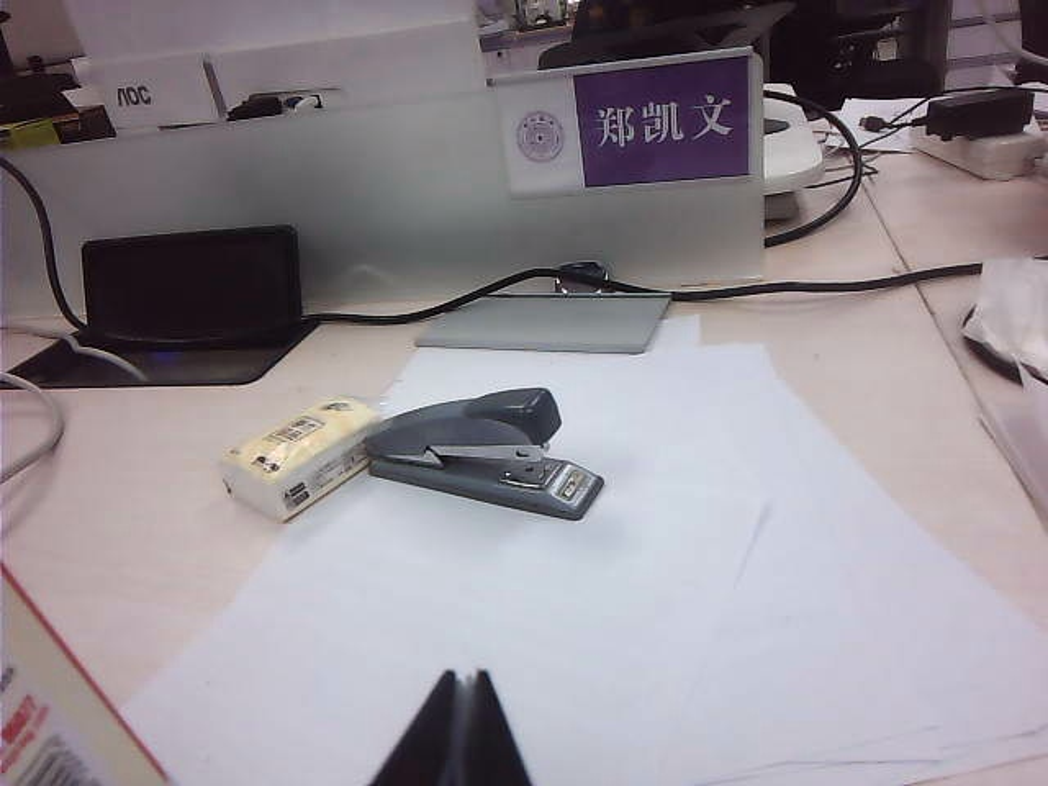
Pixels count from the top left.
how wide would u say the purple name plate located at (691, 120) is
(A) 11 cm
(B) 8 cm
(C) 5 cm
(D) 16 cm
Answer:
B
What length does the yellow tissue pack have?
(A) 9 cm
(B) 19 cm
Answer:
A
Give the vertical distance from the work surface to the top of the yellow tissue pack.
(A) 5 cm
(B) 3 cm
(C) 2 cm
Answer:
B
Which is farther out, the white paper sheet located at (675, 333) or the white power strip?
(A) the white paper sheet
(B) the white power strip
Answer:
B
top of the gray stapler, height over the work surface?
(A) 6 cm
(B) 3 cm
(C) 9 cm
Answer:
A
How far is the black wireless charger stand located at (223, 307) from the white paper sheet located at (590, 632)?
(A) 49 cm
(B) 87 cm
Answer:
A
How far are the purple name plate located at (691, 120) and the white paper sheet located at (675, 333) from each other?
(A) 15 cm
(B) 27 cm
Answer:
A
